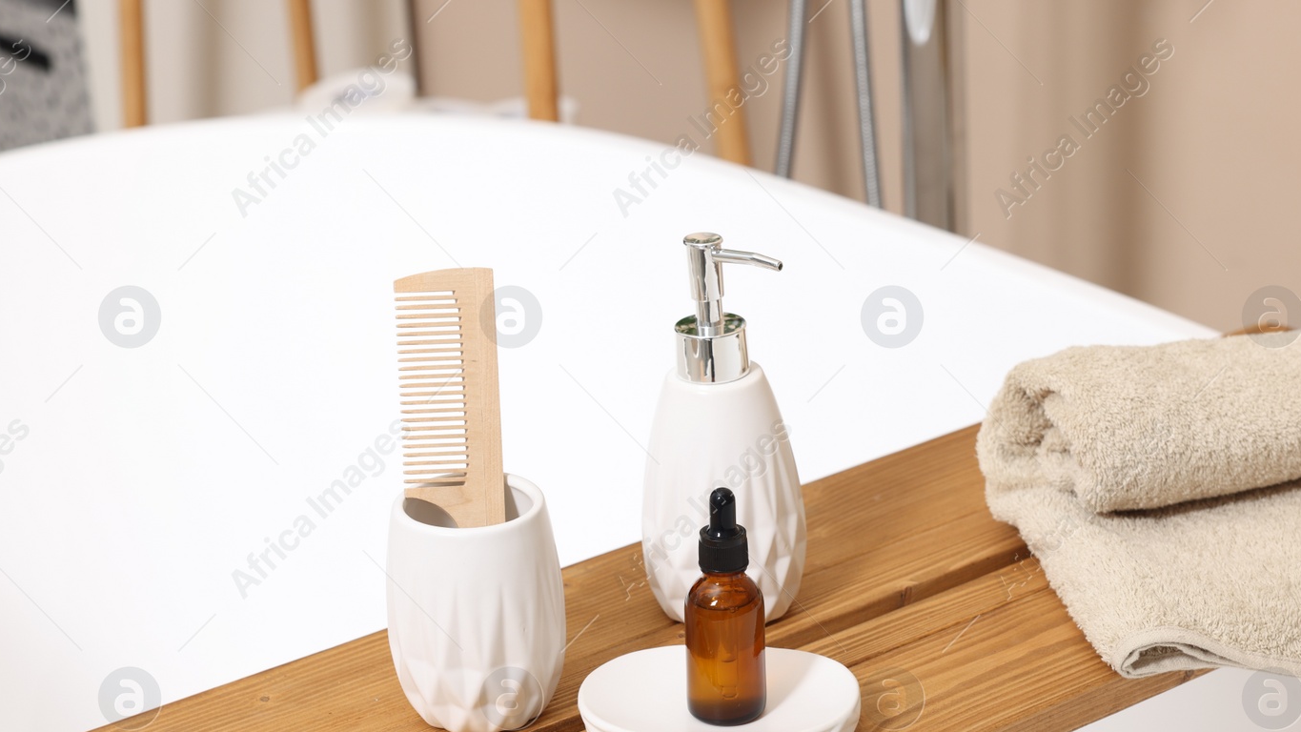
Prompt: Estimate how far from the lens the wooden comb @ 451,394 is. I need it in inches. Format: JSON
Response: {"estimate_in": 38.2}

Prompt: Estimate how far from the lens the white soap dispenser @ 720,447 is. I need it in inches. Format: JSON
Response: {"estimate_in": 40.4}

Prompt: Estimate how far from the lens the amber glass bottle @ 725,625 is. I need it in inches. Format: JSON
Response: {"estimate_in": 37.1}

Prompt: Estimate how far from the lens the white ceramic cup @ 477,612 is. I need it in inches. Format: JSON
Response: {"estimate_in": 37.6}

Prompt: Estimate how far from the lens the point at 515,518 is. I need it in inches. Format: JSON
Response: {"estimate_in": 38.6}

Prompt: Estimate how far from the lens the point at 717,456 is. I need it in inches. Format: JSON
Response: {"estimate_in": 40.5}

